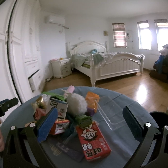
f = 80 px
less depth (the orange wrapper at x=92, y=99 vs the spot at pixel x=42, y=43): orange wrapper at x=92, y=99
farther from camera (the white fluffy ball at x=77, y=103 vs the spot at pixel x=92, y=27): spot at pixel x=92, y=27
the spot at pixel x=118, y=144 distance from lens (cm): 12
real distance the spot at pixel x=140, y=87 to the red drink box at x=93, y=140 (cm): 179
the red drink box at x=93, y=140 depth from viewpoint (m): 0.13
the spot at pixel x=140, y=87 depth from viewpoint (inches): 57
